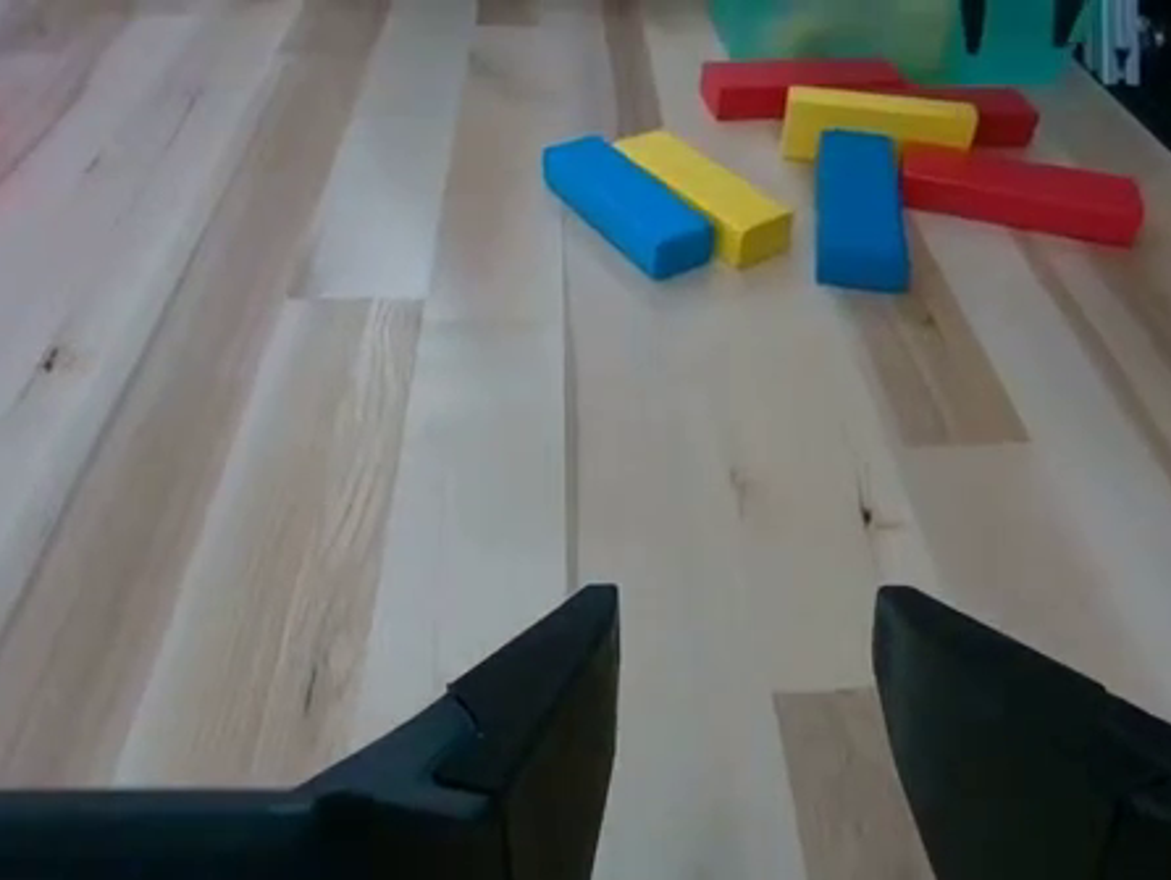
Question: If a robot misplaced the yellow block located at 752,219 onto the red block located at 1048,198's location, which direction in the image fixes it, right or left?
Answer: left

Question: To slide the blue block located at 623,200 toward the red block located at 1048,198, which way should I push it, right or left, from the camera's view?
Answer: right

